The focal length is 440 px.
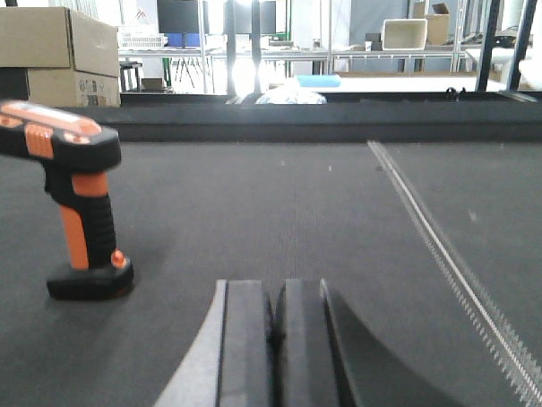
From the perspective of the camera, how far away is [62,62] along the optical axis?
100.4 cm

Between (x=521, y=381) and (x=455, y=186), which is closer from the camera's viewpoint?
(x=521, y=381)

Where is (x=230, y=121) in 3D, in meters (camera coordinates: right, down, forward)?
(-0.092, -0.186, 1.002)

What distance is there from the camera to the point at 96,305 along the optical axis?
0.422 metres

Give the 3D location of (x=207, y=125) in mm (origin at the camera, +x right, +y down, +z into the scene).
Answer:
(-146, -177, 1011)

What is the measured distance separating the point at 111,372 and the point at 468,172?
646 millimetres

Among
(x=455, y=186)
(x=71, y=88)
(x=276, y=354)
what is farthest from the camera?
(x=71, y=88)

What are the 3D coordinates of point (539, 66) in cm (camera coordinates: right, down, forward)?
(87.5, -44.7, 145.2)

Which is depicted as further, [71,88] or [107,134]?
[71,88]

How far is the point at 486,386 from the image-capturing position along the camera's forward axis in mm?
319

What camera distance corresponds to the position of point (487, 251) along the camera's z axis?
0.503m

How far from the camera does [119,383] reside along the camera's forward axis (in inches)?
12.98

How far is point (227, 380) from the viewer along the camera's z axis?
8.2 cm

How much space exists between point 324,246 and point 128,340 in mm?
244

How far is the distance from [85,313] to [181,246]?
144mm

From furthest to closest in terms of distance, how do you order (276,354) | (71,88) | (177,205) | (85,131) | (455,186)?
(71,88) > (455,186) > (177,205) > (85,131) > (276,354)

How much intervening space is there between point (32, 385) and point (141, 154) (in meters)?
0.645

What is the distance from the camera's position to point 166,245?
0.537 meters

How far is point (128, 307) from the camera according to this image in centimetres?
41.7

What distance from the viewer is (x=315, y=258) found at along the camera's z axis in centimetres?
49.6

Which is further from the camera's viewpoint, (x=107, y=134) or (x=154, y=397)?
(x=107, y=134)

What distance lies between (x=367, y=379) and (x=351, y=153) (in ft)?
2.745

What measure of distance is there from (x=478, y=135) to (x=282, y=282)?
706 mm
